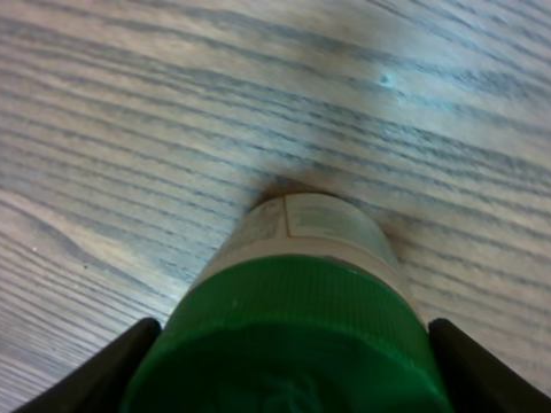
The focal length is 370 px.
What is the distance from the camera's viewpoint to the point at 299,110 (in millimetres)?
133

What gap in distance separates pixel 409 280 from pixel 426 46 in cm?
8.6

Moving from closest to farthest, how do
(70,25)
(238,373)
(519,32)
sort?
(238,373), (519,32), (70,25)

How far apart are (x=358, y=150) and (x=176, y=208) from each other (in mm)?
75

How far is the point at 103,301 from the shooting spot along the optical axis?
0.554ft

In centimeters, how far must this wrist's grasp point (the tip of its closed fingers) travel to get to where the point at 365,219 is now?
5.6

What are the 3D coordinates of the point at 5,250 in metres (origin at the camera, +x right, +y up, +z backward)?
(-0.118, -0.019, -0.170)

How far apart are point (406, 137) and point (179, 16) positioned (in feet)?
0.295

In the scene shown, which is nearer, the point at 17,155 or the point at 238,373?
the point at 238,373

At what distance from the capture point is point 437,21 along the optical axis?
0.385ft

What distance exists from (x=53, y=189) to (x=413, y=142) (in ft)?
0.471

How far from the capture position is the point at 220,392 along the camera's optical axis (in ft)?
0.210

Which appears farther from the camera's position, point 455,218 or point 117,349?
point 455,218

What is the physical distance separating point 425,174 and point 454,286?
0.152 feet

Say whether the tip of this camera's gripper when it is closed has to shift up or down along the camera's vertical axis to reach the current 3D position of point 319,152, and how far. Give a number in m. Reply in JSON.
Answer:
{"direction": "up", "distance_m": 0.054}

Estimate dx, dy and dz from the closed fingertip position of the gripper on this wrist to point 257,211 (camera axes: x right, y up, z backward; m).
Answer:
(-0.013, 0.033, -0.043)

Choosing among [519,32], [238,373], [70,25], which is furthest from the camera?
[70,25]

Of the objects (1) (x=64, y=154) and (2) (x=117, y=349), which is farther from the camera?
(1) (x=64, y=154)

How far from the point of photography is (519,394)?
58 millimetres

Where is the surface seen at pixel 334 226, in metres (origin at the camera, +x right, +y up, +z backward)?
(0.017, -0.006, -0.108)

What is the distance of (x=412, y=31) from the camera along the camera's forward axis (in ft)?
0.392

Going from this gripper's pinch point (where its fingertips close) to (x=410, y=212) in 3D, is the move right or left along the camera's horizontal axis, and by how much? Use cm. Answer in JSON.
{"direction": "right", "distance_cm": 4.4}

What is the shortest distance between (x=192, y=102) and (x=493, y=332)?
147 mm

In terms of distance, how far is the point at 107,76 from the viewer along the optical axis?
141mm

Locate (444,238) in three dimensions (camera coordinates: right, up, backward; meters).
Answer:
(0.064, -0.012, -0.136)

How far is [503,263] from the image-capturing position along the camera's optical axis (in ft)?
0.441

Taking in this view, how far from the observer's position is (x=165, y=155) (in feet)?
0.478
